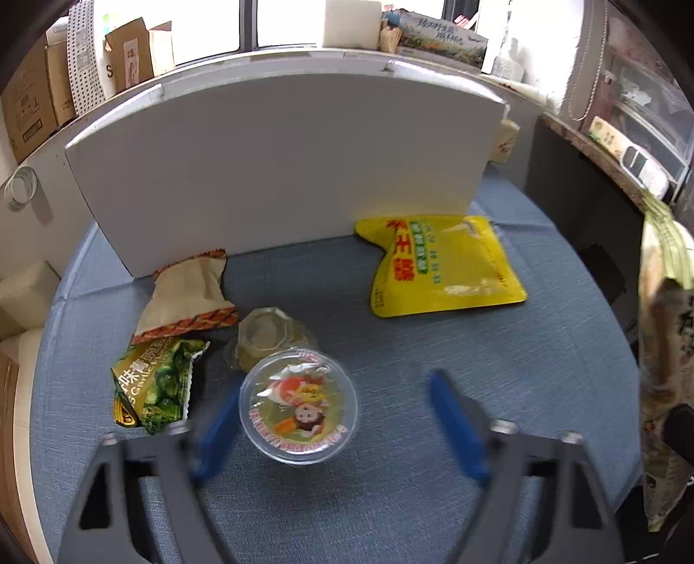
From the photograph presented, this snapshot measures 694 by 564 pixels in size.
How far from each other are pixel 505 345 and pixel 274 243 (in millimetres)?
174

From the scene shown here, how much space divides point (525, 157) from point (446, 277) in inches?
23.51

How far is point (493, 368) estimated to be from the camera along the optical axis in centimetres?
14.2

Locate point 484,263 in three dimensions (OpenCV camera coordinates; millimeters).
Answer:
(110, -29, 184)

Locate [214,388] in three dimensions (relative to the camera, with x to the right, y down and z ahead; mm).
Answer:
(-69, 47, 127)

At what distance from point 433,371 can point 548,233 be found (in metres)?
0.243

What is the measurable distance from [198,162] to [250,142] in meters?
0.031

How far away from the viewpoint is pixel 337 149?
135 millimetres

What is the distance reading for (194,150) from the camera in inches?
4.27

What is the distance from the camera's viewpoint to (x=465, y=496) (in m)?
0.100

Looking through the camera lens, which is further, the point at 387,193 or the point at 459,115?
the point at 387,193

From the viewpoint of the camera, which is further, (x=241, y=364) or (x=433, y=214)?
(x=433, y=214)

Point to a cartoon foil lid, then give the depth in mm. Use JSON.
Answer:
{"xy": [298, 410], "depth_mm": 96}

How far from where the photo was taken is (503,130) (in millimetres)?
276

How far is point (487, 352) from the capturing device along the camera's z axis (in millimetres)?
148

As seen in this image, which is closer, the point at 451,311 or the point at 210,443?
the point at 210,443

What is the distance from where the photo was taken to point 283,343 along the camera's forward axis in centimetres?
11.2

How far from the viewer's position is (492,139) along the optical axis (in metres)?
0.147
